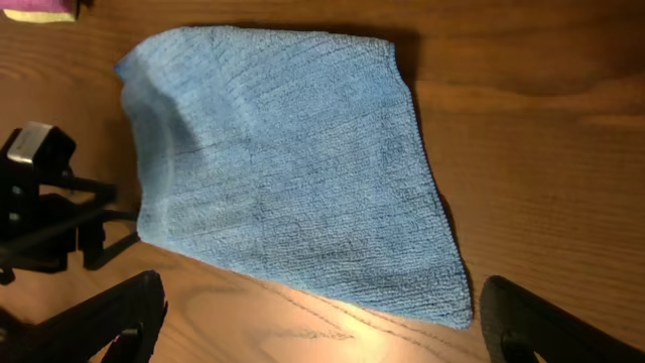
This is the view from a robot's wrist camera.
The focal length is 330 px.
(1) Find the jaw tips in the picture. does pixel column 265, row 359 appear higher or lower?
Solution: Lower.
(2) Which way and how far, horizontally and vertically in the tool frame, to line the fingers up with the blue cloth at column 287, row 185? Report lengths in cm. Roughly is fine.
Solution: 3 cm to the left, 5 cm down.
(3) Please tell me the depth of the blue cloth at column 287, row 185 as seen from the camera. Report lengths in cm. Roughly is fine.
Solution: 27 cm.
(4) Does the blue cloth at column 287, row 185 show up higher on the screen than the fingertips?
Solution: Yes.
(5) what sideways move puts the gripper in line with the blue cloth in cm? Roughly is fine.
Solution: 3 cm to the left.
